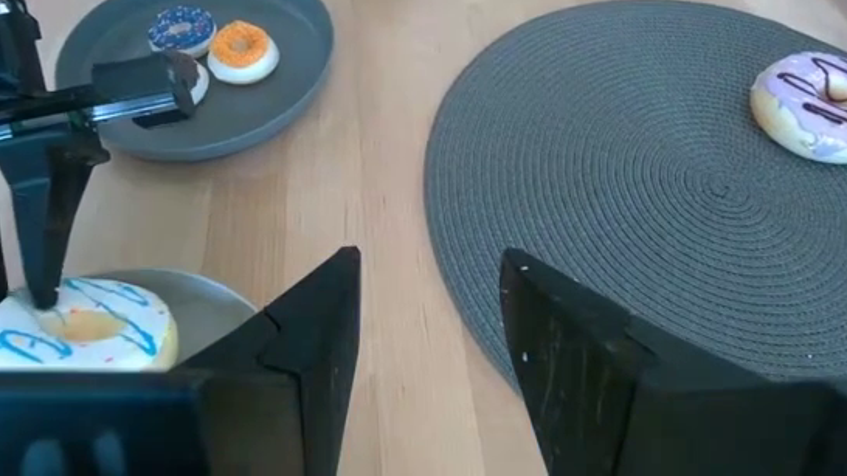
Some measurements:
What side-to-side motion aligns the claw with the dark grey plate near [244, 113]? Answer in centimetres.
Should be 11.1 cm to the left.
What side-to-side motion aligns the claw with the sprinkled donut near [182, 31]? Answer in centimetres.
Should be 16.5 cm to the left.
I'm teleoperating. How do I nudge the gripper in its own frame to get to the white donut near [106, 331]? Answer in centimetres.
The gripper should go 13.2 cm to the left, 7.2 cm down and 8.3 cm forward.
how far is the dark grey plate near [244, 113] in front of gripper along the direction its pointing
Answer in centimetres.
24.8 cm along the approach axis.
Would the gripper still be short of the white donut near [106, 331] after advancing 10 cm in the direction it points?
No
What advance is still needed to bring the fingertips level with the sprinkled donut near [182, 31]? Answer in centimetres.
29.4 cm.
